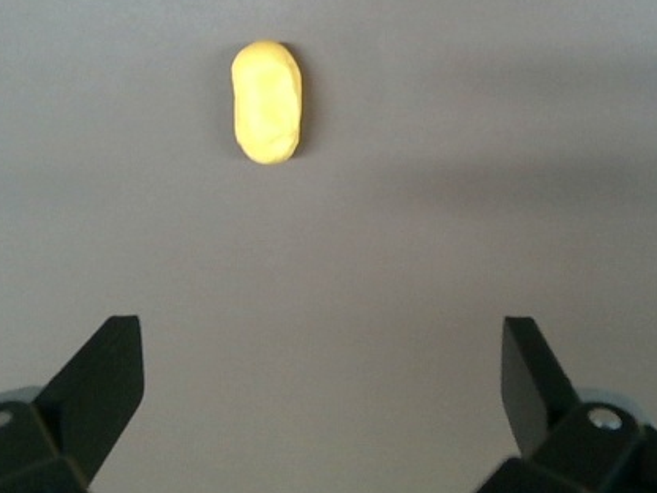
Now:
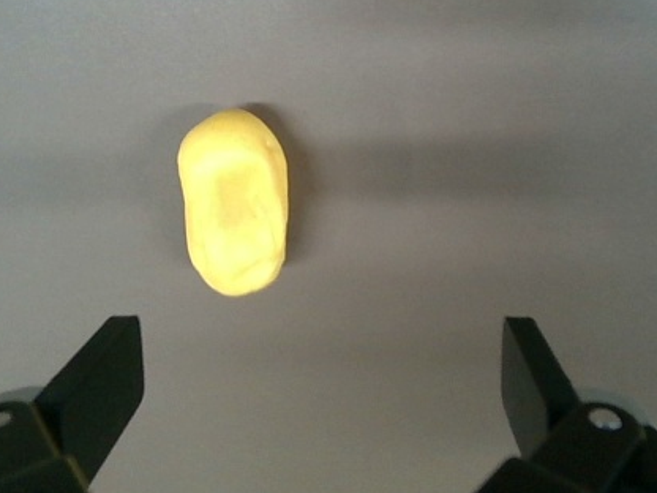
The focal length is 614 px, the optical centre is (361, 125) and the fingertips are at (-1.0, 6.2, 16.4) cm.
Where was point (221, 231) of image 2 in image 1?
[258, 112]
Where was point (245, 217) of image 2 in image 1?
[274, 104]
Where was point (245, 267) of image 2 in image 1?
[272, 139]
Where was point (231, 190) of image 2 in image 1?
[266, 86]
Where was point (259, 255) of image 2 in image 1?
[282, 131]
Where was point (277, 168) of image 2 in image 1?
[295, 76]
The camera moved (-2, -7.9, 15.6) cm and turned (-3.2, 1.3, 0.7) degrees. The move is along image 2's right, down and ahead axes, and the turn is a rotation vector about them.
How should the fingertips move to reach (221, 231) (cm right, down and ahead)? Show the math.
In image 1: (258, 112)
Lens distortion: small
With the camera's turn undone = (258, 112) rotated by (3.2, -1.3, -0.7) degrees = (243, 79)
Parallax in y = 79 - 231 = -152 px
Pixels from centre = 79 - 125 = -46 px
Depth = (focal length * move down - pixels from centre * move ahead) / parallax = (614 * (-7.9) - (-46) * 15.6) / (-152) = (-4850.6 - (-717.6)) / (-152) = -4133 / (-152) = 27.2 cm
Right of the camera = (x - centre x) * depth / focal length = (221 - 361) * 27.2 / 614 = -6.2 cm
Down from the camera = (y - centre y) * depth / focal length = (231 - 125) * 27.2 / 614 = 4.7 cm
Offset = (right, down, depth) - fingertips = (-6.2, 4.7, 27.2) - (-1.0, 6.2, 16.4) = (-5.2, -1.5, 10.8) cm
Between the fingers? no
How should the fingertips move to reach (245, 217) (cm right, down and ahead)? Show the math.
In image 1: (274, 104)
Lens distortion: small
With the camera's turn undone = (274, 104) rotated by (3.2, -1.3, -0.7) degrees = (259, 71)
Parallax in y = 71 - 217 = -146 px
Pixels from centre = 71 - 125 = -54 px
Depth = (focal length * move down - pixels from centre * move ahead) / parallax = (614 * (-7.9) - (-54) * 15.6) / (-146) = (-4850.6 - (-842.4)) / (-146) = -4008.2 / (-146) = 27.5 cm
Right of the camera = (x - centre x) * depth / focal length = (245 - 361) * 27.5 / 614 = -5.2 cm
Down from the camera = (y - centre y) * depth / focal length = (217 - 125) * 27.5 / 614 = 4.1 cm
Offset = (right, down, depth) - fingertips = (-5.2, 4.1, 27.5) - (-1.0, 6.2, 16.4) = (-4.2, -2.1, 11.1) cm
Between the fingers? no
